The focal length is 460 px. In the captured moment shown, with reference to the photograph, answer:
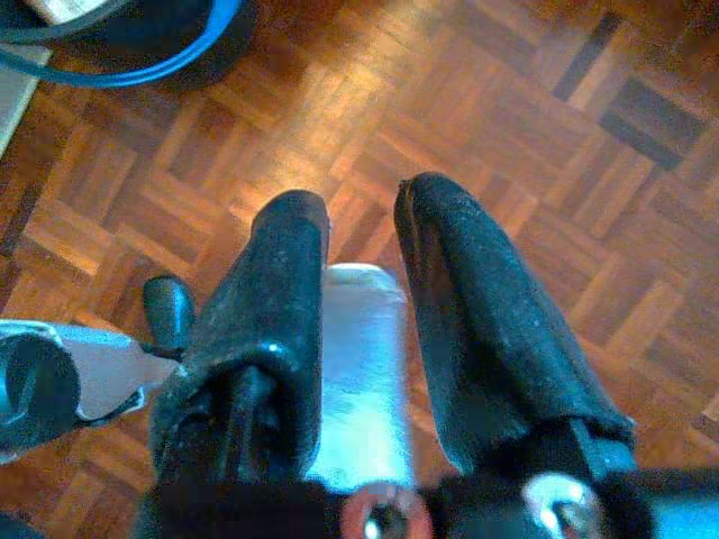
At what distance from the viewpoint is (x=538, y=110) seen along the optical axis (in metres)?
0.64

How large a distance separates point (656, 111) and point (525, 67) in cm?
20.0

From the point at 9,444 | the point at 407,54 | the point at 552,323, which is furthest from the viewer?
the point at 407,54

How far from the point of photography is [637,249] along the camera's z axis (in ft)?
2.15

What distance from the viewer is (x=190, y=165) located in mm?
654

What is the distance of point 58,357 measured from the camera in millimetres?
344

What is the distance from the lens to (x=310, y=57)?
0.63 metres

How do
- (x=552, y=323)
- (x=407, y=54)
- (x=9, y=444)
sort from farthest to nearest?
(x=407, y=54) → (x=9, y=444) → (x=552, y=323)

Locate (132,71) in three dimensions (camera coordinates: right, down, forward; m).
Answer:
(-0.232, -0.198, 0.461)

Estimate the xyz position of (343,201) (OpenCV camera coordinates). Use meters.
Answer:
(-0.020, -0.090, 0.652)

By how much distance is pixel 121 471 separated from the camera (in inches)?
27.62

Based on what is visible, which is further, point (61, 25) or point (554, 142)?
point (554, 142)

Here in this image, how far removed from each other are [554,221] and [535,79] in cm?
20.5

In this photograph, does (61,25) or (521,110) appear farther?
(521,110)

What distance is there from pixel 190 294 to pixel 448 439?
654 millimetres

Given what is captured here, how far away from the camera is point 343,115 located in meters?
0.64

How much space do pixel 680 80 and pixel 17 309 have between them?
1043 millimetres

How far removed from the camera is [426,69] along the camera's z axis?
2.070ft

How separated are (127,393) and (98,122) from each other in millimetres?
423

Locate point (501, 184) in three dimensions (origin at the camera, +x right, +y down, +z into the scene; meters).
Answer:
(0.209, -0.114, 0.648)

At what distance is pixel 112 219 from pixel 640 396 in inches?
33.13

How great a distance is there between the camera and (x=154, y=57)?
1.495ft

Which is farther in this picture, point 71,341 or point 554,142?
point 554,142
